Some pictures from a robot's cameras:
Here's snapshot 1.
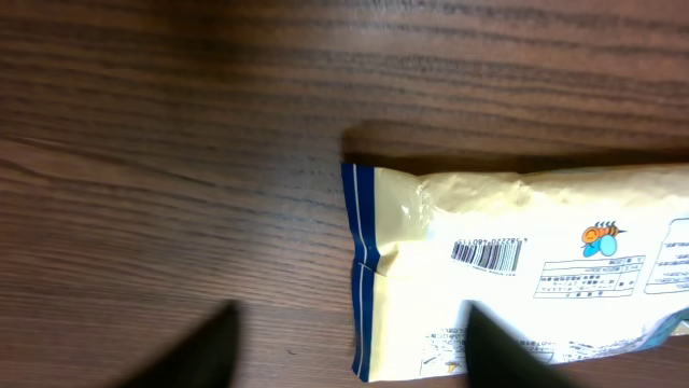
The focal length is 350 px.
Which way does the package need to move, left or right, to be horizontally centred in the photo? left
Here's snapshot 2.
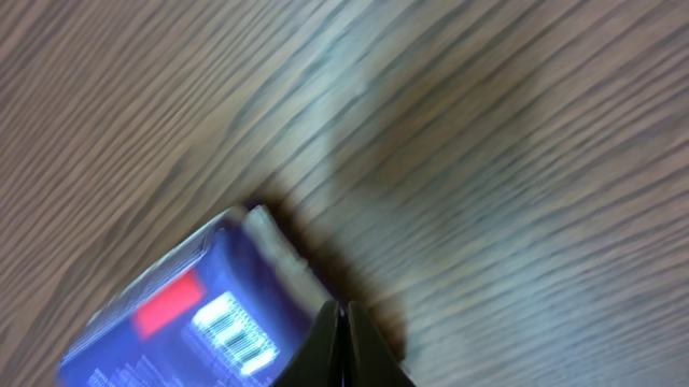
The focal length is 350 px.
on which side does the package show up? left
